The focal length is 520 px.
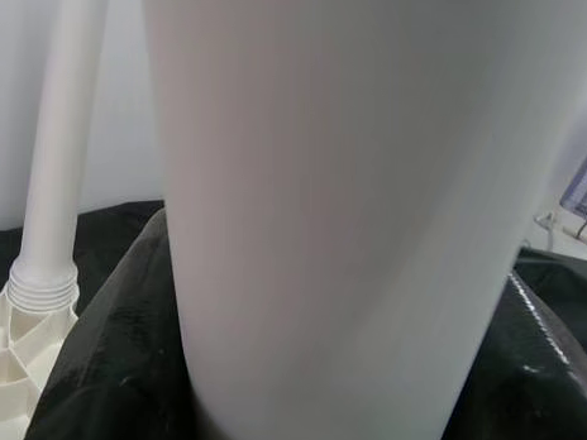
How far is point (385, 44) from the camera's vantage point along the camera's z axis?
0.151 ft

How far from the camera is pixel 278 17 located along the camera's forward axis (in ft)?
0.151

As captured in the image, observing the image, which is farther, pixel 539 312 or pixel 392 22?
pixel 539 312

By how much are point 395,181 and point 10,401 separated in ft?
1.084

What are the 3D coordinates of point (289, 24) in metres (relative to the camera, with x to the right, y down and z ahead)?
(0.000, -0.018, 0.046)

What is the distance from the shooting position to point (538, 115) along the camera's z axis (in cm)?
5.1

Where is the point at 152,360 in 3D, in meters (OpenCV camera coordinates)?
(-0.016, 0.016, 0.058)

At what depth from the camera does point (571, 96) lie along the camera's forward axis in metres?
0.052

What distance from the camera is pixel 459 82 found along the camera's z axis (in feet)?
0.158

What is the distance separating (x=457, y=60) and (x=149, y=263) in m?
0.046

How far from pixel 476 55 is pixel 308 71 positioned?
15 millimetres

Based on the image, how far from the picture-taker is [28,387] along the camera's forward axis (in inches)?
12.19

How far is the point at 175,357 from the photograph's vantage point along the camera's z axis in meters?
0.061

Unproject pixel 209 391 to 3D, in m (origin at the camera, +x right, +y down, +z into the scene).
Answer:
(-0.010, 0.020, 0.061)

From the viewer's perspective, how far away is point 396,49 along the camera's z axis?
4.6 cm

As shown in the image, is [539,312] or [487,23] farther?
[539,312]

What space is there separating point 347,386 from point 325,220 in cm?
1.8

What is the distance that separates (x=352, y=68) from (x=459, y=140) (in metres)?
0.013

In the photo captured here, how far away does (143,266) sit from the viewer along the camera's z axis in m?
0.069
